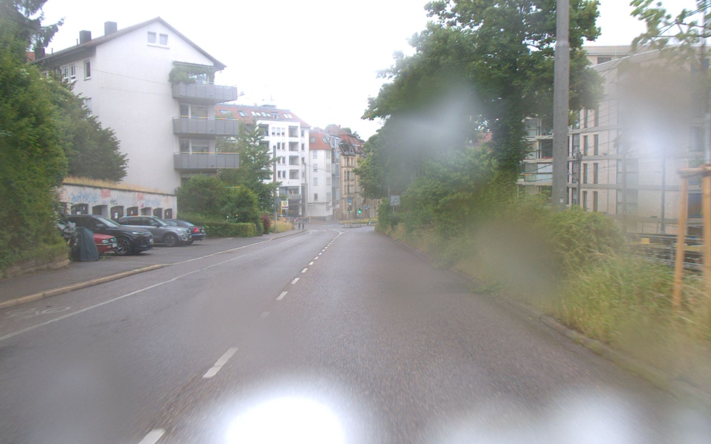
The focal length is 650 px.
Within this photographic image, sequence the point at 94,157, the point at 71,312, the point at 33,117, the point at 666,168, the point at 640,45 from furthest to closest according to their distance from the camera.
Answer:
1. the point at 666,168
2. the point at 94,157
3. the point at 33,117
4. the point at 71,312
5. the point at 640,45

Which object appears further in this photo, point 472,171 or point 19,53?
point 472,171

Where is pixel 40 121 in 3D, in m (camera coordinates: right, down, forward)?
(-8.60, -2.64, 17.88)

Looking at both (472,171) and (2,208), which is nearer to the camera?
(2,208)

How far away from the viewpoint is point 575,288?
931 cm

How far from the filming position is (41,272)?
17285 millimetres

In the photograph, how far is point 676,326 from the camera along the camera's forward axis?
6560 mm

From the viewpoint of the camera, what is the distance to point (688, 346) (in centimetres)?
592

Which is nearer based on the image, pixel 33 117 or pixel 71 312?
pixel 71 312

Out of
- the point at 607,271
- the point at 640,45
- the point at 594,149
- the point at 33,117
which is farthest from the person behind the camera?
the point at 594,149

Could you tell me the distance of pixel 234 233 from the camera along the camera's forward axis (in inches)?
1990

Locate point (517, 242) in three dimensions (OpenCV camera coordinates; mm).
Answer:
(3320, 407, 13220)

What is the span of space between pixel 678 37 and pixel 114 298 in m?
10.8

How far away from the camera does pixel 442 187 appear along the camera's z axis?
2269 centimetres

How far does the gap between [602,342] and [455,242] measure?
12731mm

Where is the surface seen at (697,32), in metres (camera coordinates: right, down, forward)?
(3.86, -2.03, 7.24)

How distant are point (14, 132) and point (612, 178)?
59641 mm

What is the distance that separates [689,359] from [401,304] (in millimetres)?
6077

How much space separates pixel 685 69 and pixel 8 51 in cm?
1543

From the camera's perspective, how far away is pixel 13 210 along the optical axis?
15.9m

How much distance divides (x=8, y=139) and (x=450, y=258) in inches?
482

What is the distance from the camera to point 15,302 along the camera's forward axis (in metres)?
12.1

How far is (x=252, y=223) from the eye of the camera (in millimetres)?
52023
